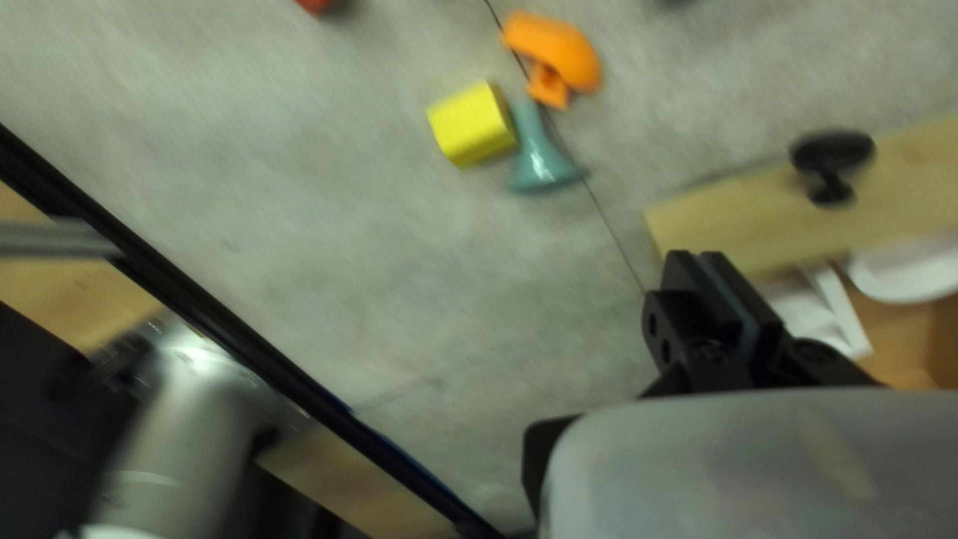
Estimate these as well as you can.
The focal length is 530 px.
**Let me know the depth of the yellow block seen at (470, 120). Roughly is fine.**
30 centimetres

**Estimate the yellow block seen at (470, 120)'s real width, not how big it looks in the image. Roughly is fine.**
4 centimetres

